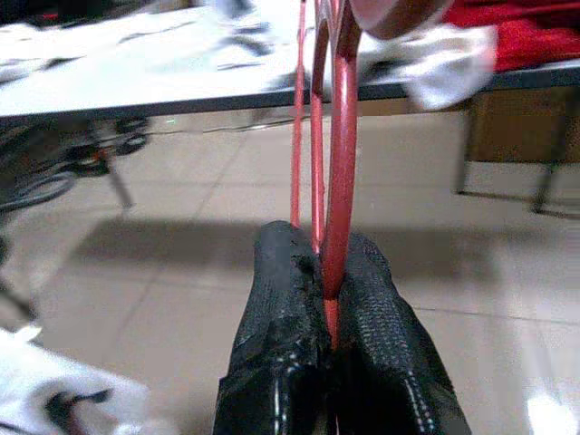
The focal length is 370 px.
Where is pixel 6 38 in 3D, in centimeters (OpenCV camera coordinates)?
(-60.4, -37.0, 77.4)

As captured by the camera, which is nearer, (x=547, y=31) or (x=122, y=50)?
(x=547, y=31)

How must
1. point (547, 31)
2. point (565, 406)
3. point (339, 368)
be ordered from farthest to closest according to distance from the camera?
point (565, 406), point (547, 31), point (339, 368)

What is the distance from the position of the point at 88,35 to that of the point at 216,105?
26.30 inches

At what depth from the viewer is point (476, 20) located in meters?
0.359

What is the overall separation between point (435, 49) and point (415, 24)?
1.112ft

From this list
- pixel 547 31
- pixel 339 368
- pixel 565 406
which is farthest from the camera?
pixel 565 406

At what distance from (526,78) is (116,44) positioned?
0.843m

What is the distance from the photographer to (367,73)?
0.381m

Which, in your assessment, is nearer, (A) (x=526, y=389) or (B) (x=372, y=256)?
(B) (x=372, y=256)

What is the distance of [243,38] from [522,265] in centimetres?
94.9

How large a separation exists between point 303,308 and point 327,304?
0.012 meters

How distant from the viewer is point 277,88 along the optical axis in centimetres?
41.2

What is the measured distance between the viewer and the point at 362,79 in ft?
1.249

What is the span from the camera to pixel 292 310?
0.061m

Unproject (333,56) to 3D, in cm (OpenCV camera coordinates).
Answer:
(0.8, -3.0, 7.1)

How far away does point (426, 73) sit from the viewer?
0.346 meters

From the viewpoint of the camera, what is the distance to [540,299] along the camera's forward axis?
93.4 cm

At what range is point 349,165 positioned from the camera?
0.066 meters

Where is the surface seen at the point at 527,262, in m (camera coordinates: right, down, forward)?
(0.649, 0.133, 1.020)

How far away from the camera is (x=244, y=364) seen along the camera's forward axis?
5.8cm

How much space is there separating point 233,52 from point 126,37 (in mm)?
495

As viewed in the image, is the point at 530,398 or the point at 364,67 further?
the point at 530,398
